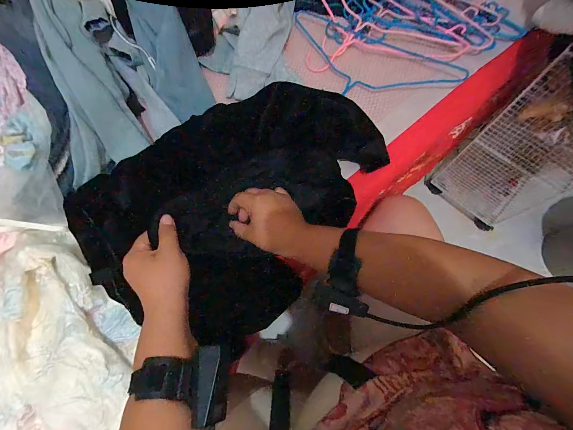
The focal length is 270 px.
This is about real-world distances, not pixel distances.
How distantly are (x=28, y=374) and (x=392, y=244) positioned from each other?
0.519 meters

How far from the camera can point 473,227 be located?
91.4 cm

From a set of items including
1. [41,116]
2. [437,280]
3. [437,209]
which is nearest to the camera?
[437,280]

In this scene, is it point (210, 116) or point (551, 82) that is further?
point (551, 82)

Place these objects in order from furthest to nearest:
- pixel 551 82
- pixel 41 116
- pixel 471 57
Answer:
pixel 471 57 > pixel 551 82 > pixel 41 116

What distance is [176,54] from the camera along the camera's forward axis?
0.498 m

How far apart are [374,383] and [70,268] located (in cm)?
45.3

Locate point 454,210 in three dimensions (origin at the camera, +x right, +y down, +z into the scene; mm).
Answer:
(587, -18, 937)

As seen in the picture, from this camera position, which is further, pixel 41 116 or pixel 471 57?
pixel 471 57

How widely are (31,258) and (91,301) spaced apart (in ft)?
0.355

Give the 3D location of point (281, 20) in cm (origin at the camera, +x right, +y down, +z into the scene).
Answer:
(-0.8, -39.9, 55.2)

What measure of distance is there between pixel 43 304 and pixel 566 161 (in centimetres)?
102.3

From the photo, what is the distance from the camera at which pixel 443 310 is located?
0.986 feet

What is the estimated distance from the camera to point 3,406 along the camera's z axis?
0.366m

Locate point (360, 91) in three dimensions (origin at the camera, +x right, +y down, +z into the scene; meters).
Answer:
(0.144, -0.240, 0.521)

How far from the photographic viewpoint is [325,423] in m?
0.334

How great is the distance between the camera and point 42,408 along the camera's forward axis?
1.195 ft

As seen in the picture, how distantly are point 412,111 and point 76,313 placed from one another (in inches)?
25.01

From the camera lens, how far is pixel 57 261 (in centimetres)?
40.9

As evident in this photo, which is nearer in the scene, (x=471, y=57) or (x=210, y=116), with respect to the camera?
(x=210, y=116)

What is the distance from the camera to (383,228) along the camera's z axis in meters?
0.606

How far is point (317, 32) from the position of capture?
566 mm

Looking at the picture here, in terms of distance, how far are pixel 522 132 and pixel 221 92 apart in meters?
0.659
